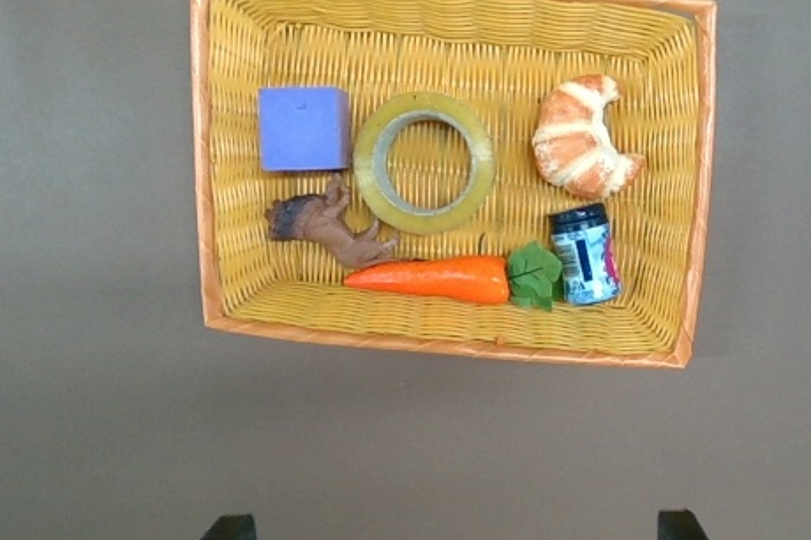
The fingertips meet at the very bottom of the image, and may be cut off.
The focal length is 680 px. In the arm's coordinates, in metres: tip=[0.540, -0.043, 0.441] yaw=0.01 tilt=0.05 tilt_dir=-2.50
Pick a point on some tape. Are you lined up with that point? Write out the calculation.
Tape: at (408, 108)
Going straight down, the gripper lands at: (505, 275)
Gap right in the picture ≈ -0.075 m
Gap up in the picture ≈ 0.136 m
Picture right, in the arm's axes = (cos(yaw), sin(yaw)) = (cos(0.01), sin(0.01)) = (1.000, 0.010)
Picture up, in the arm's axes = (-sin(yaw), cos(yaw)) = (-0.010, 1.000)
Move = gap right * picture right + gap up * picture up = -0.075 * (1.000, 0.010) + 0.136 * (-0.010, 1.000) = (-0.076, 0.135) m
Target = tip + move = (0.540, -0.043) + (-0.076, 0.135) = (0.464, 0.092) m
Distance to move = sqrt((-0.076)^2 + 0.135^2) = 0.155 m
Lined up (within 0.02 m)? 0.155 >= 0.02, so no
